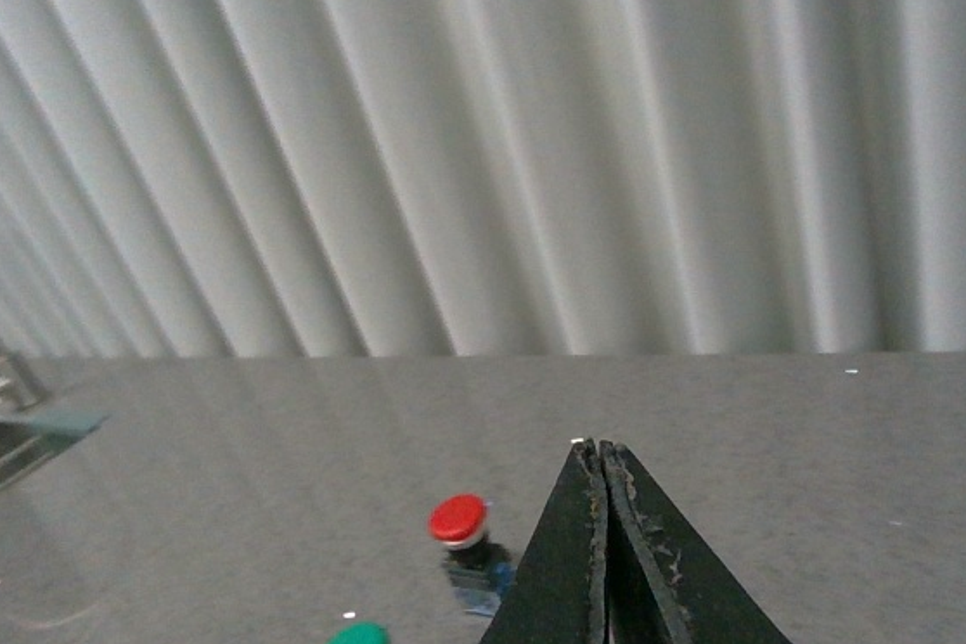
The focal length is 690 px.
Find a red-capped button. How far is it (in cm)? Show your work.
Pixel: (457, 516)
Opposite edges: (434, 535), (483, 502)
Size in pixels = sqrt((483 - 434)^2 + (535 - 502)^2) = 59 px
Physical size ≈ 3.5 cm
Distance from the camera = focal length * physical size / size in pixels = 690 * 3.5 / 59 = 40.9 cm
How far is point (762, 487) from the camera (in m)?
0.462
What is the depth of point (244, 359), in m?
0.959
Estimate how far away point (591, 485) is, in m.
0.085
